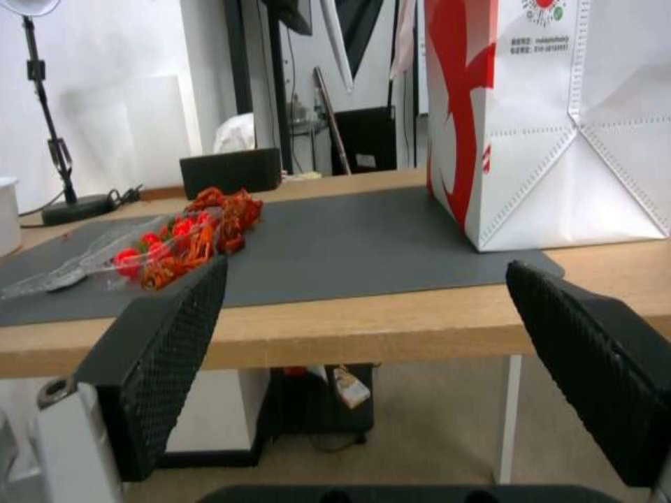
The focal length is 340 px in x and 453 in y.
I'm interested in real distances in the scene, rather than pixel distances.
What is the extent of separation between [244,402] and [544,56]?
3.810 feet

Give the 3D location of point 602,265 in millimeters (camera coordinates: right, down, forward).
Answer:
(249, 12, 313)

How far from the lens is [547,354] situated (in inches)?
3.95

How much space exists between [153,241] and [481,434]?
1206 millimetres

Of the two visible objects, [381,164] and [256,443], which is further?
[381,164]

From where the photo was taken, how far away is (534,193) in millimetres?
350

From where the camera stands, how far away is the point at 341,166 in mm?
2902

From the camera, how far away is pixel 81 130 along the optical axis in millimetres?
946

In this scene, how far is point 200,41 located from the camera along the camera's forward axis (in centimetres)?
93.1

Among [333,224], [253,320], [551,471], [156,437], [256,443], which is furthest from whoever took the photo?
[256,443]

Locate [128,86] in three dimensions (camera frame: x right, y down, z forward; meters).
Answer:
(-0.528, -0.310, 0.852)

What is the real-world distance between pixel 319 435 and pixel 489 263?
1.101 metres

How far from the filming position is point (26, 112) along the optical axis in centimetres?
94.6

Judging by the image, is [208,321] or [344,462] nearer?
[208,321]

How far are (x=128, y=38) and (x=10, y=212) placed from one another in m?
0.461

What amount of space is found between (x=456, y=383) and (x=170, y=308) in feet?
5.009

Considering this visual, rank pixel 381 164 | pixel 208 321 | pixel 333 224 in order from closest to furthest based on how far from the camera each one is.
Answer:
pixel 208 321 → pixel 333 224 → pixel 381 164

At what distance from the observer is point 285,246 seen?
1.527ft

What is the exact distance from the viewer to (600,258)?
328 mm

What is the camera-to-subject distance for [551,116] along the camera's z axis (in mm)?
335

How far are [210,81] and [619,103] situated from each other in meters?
0.951

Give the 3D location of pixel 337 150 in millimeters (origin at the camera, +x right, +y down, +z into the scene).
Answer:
(6, -627, 2864)
